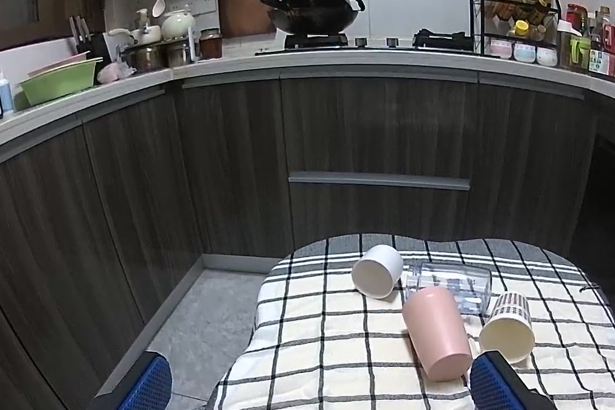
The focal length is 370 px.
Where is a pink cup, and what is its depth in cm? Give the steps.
Pixel: (434, 324)
Opposite edges: (412, 343), (464, 325)
Apparent size = √((464 - 412)² + (343 - 325)²) = 55 px
Physical size ≈ 6.7 cm
Depth = focal length × physical size / apparent size = 370 × 6.7 / 55 = 45.1 cm
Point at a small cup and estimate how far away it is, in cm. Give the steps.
Pixel: (377, 274)
Opposite edges: (360, 291), (398, 253)
Apparent size = √((398 - 360)² + (291 - 253)²) = 54 px
Physical size ≈ 8.6 cm
Depth = focal length × physical size / apparent size = 370 × 8.6 / 54 = 58.9 cm
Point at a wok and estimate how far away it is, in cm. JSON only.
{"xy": [312, 8], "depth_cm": 107.7}
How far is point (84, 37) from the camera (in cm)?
112.5
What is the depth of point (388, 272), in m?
0.546
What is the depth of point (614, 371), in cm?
38.8
